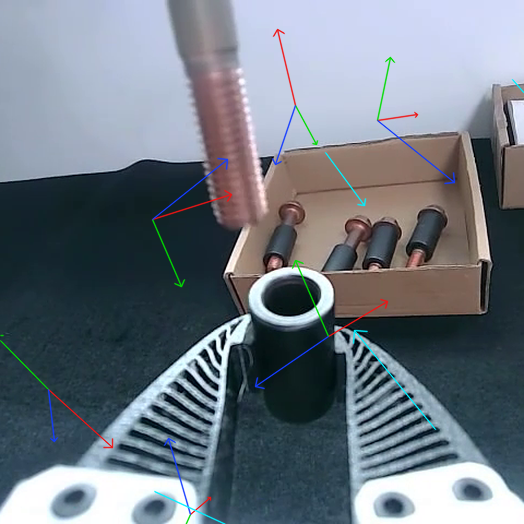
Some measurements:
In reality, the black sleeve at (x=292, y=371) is 0.020 m wide.
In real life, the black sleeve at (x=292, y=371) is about 0.041 m long.
